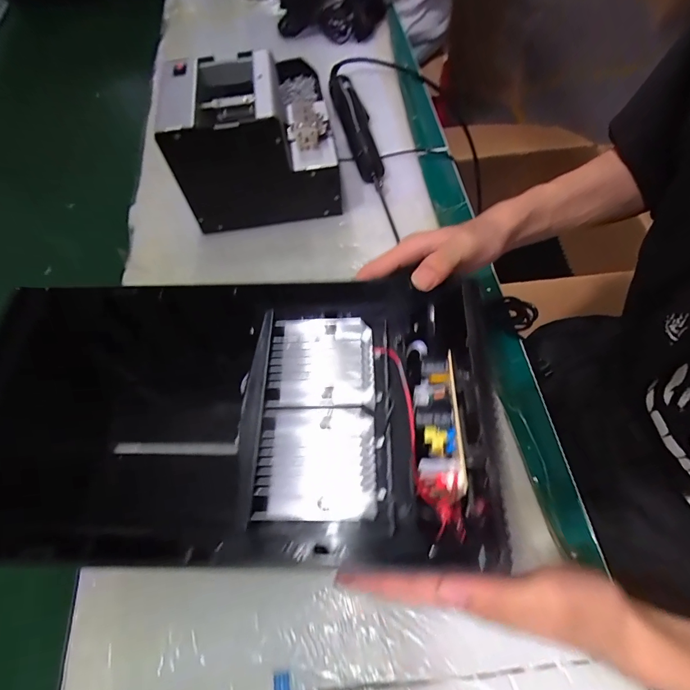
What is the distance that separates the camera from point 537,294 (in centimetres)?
82.5

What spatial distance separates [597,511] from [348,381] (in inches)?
10.94

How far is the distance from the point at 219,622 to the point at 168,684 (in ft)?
0.170

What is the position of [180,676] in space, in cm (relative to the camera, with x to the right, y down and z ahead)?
(-12.3, 24.9, 30.2)

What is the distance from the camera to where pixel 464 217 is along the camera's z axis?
0.519m

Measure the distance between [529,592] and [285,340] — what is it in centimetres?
21.2

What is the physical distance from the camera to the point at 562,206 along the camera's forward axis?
13.84 inches

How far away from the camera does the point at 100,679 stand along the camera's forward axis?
12.07 inches

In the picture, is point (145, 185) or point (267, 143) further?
point (145, 185)

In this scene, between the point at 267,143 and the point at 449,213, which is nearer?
the point at 267,143

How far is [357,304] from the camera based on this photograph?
0.329m

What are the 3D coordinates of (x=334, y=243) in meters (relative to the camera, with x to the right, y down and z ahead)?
(-0.013, -0.127, 0.502)

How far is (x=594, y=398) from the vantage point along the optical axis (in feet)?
1.294

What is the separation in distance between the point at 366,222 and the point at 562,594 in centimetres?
42.7

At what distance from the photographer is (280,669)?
0.989 ft

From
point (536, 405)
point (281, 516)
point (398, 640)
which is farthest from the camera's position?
point (536, 405)

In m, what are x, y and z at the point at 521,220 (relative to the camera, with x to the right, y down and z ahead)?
(0.147, -0.104, 0.336)

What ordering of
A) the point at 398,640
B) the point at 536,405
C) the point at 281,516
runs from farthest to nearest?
the point at 536,405 > the point at 398,640 > the point at 281,516

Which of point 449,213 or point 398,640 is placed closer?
point 398,640

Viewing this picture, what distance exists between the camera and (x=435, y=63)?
46.15 inches

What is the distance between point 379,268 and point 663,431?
0.837ft

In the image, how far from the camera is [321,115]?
0.477 m

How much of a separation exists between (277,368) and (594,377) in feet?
1.060
